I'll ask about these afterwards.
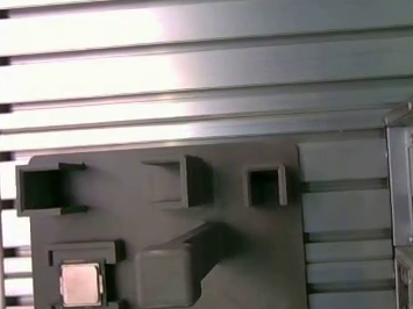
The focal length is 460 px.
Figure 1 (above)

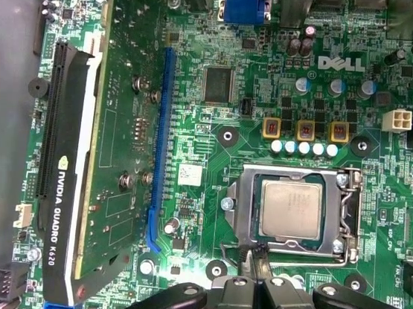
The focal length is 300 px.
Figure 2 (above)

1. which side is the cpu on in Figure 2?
right
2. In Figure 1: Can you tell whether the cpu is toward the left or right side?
left
